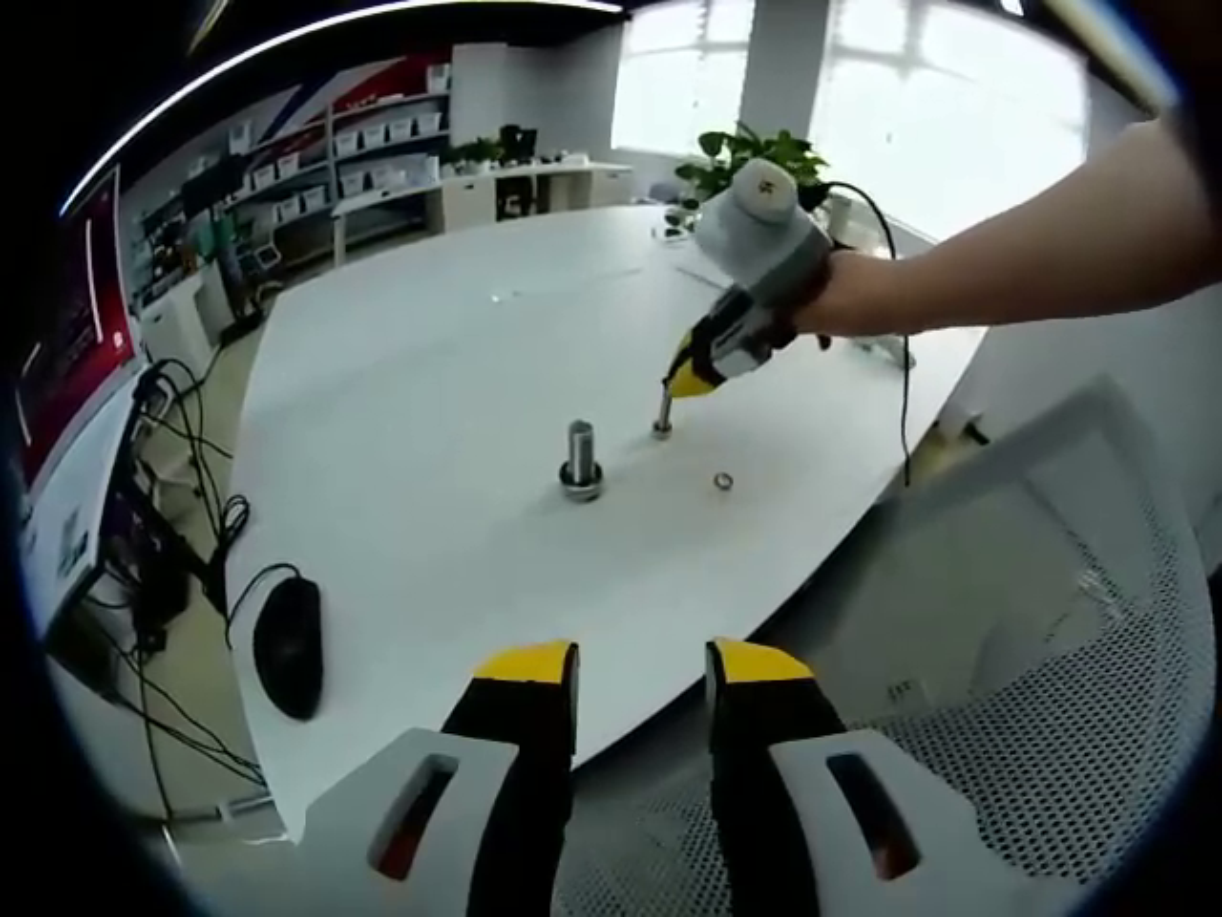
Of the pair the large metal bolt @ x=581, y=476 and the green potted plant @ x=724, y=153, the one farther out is the green potted plant.
